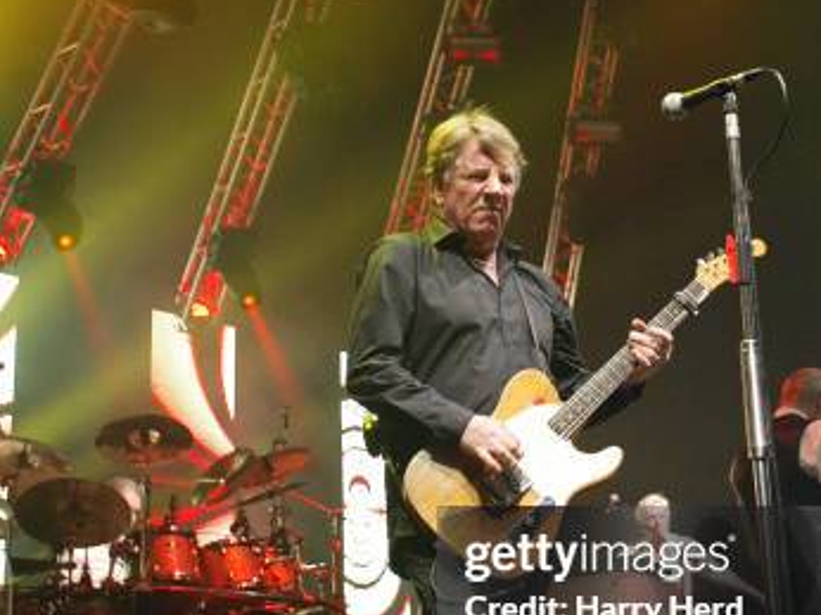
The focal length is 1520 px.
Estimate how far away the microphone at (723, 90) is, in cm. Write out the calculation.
Edges: (660, 107), (776, 72)
True size across the line of sight ≈ 24.1 cm
Size in pixels = √((776 − 660)² + (107 − 72)²) = 121 px
Depth = focal length × true size ÷ size in pixels = 1520 × 24.1 ÷ 121 = 302.7 cm
